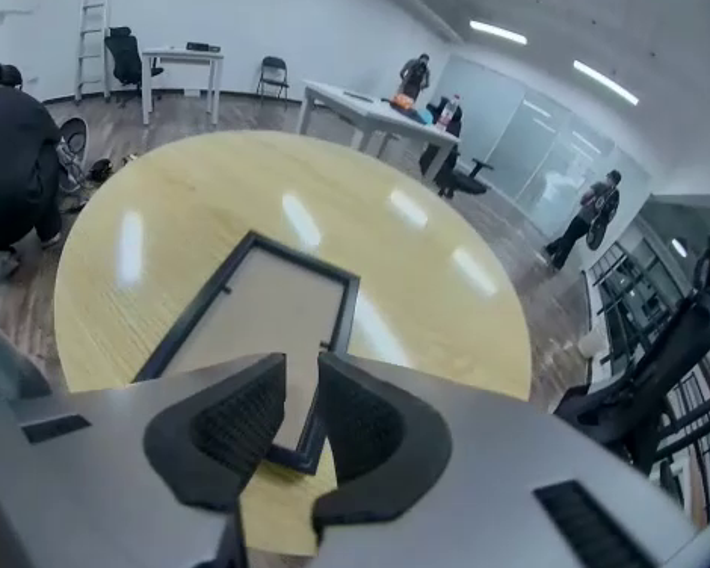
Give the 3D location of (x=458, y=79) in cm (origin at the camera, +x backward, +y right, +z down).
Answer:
(-421.2, 284.4, -478.8)

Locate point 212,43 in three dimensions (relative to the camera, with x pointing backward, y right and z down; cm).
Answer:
(-182.0, -198.3, -360.4)

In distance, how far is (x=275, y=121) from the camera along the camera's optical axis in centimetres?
252.3

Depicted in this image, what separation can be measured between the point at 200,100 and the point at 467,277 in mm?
3983

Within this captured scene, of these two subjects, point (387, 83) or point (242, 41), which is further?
point (387, 83)

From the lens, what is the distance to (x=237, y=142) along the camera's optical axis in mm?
312

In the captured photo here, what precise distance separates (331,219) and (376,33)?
17.978ft

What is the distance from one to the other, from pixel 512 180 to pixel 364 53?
164.63 inches

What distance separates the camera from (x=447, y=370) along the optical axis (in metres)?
0.225

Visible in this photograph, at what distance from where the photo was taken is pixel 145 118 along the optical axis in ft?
4.319

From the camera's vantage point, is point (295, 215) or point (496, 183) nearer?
point (295, 215)

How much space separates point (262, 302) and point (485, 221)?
342.7cm

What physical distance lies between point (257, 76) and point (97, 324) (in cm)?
458.5

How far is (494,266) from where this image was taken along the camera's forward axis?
0.398m

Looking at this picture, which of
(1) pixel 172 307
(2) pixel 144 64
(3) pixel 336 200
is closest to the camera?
(1) pixel 172 307

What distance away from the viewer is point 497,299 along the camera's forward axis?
13.28 inches

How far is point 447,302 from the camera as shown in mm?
285

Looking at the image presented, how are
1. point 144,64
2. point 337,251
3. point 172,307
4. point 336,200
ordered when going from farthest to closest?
point 144,64
point 336,200
point 337,251
point 172,307

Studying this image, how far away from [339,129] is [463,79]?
12.711 ft

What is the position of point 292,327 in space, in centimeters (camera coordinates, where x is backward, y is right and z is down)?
(-17.3, -4.7, 3.4)

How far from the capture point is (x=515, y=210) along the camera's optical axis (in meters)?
4.439

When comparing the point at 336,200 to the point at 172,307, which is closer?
the point at 172,307

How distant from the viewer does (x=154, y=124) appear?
1423 mm
